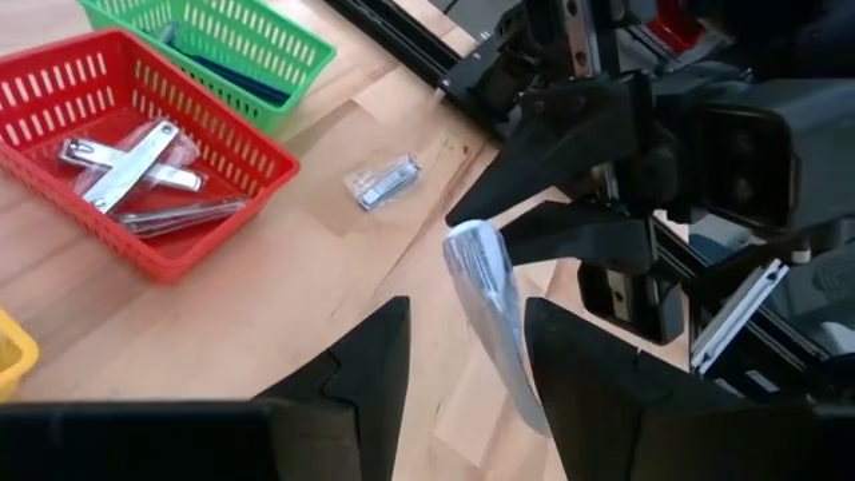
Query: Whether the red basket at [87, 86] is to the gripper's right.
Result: No
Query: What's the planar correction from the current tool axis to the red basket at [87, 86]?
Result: Left: 23.6 centimetres / up: 5.7 centimetres
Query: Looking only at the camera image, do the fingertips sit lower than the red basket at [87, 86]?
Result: Yes
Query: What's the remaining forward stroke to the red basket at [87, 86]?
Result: 20.2 centimetres
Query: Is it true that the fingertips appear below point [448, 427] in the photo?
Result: No
